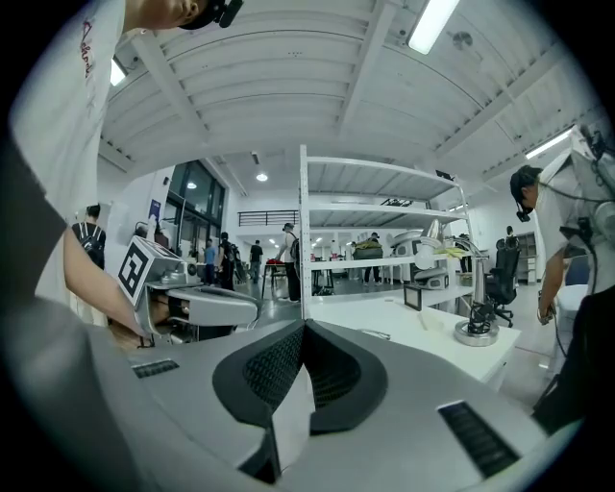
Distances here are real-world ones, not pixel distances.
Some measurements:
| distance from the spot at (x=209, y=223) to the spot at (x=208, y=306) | 6.249 m. |
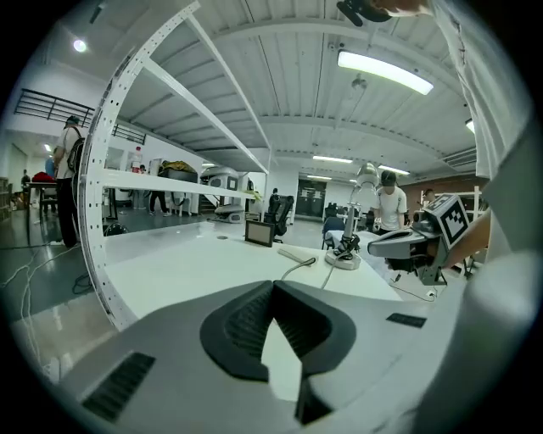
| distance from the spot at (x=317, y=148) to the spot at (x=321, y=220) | 2.650 m. |
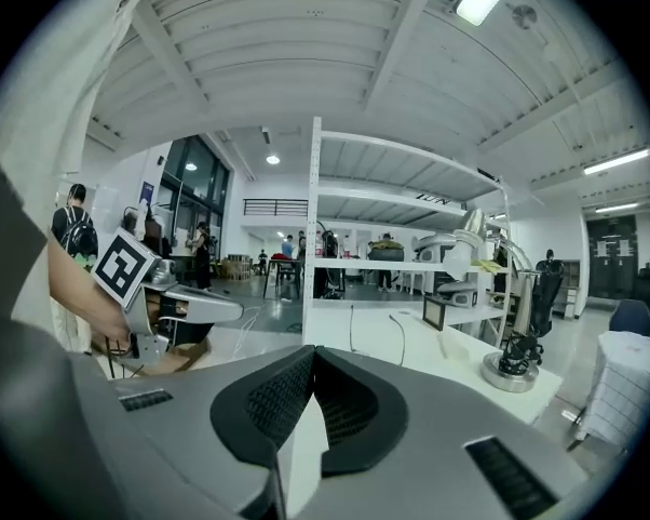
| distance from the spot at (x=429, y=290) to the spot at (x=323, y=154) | 3.843 m. |
